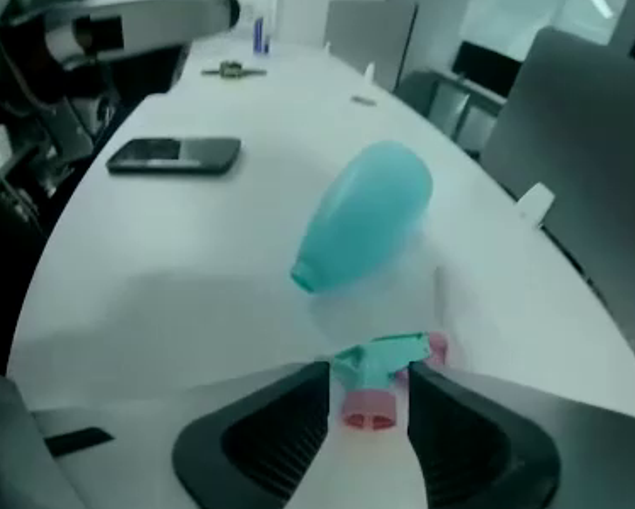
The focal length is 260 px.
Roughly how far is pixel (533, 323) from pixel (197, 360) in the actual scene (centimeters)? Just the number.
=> 28.4
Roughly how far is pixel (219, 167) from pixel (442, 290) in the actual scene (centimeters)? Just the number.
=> 28.1
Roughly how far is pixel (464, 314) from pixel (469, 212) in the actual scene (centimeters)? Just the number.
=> 15.4
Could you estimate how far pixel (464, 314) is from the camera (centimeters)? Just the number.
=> 19.5
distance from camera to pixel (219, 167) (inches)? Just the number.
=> 11.7
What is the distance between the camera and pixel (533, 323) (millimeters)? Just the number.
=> 187
